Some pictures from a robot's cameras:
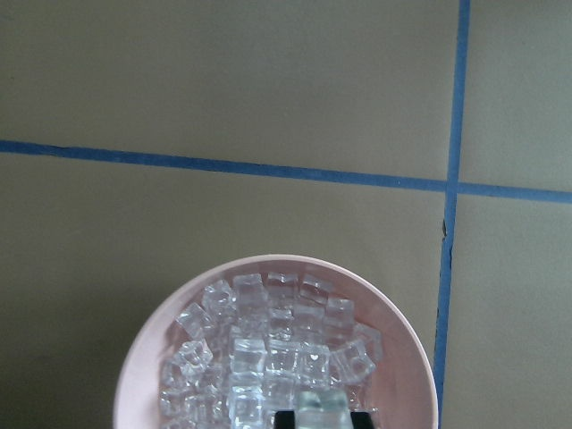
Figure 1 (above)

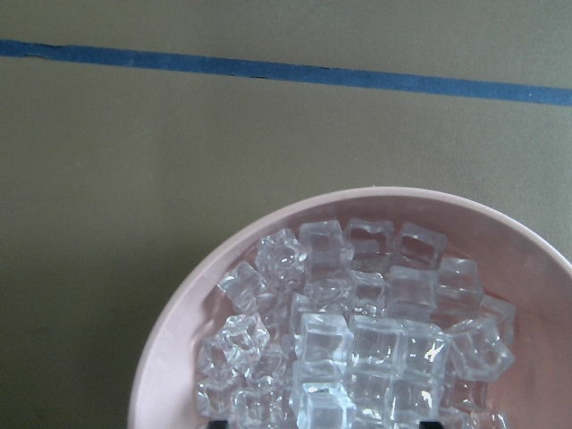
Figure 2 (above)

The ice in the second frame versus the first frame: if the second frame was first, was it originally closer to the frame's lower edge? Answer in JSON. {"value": "no"}
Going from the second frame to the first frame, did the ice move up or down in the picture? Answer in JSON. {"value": "down"}
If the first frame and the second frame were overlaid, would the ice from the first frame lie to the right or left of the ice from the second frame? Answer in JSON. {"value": "left"}
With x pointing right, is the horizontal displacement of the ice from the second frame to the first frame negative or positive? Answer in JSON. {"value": "negative"}
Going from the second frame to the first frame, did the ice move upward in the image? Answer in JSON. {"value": "no"}
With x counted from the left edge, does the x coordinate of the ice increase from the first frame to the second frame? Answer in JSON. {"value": "yes"}
